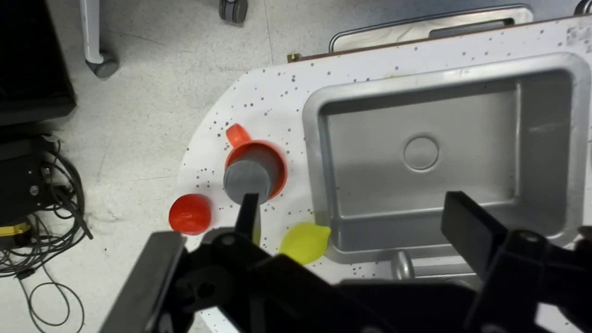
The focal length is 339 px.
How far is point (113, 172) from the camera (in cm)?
95.9
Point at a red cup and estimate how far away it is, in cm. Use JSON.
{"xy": [238, 133], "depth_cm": 33.0}
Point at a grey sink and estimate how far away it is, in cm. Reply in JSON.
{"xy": [370, 185], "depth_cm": 41.5}
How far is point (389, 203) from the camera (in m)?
0.42
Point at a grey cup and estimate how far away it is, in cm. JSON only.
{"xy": [247, 178], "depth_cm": 28.4}
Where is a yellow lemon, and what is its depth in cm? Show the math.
Pixel: (305, 242)
Endpoints: (284, 235), (326, 249)
Size in pixels = √((326 - 284)² + (249 - 235)²) = 44 px
Real size ≈ 4.3 cm
Distance = focal length × real size / size in pixels = 339 × 4.3 / 44 = 33.1 cm
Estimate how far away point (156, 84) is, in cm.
88.1
